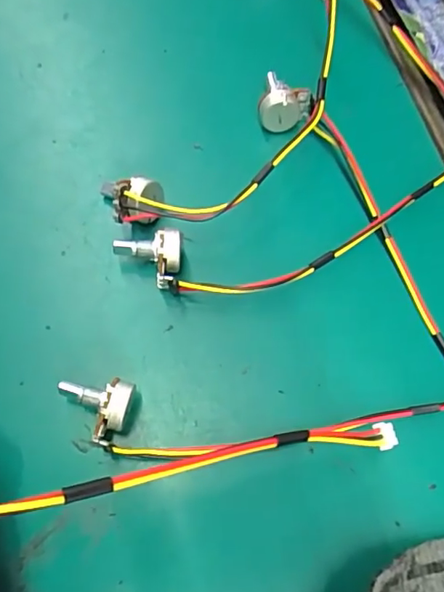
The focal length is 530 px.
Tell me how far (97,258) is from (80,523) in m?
0.095

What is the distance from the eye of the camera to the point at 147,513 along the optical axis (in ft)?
0.557

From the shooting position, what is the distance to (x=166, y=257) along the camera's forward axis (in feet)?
0.620

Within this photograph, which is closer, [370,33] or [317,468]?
[317,468]

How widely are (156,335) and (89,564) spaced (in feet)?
0.261

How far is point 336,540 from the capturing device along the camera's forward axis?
168 mm

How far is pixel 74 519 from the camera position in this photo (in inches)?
6.60

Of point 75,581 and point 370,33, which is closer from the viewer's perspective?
point 75,581

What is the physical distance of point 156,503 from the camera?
171 mm

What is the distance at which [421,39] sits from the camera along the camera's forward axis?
0.235m

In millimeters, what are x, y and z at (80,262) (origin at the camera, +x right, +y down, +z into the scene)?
(-54, -12, 204)

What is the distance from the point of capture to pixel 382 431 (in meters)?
0.153

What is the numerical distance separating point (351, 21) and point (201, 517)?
23.0 cm

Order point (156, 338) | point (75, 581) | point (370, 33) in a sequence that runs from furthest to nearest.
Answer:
1. point (370, 33)
2. point (156, 338)
3. point (75, 581)

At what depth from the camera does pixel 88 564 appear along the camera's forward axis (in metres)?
0.163

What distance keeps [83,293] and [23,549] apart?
0.296ft

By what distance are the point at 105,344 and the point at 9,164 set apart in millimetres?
87

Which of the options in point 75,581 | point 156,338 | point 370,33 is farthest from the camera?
point 370,33

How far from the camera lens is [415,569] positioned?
155 mm

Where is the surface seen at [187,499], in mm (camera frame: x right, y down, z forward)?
(-12, 69, 172)

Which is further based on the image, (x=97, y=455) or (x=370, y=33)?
(x=370, y=33)

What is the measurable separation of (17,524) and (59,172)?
135 millimetres

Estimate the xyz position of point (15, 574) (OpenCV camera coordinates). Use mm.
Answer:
(-65, 89, 162)
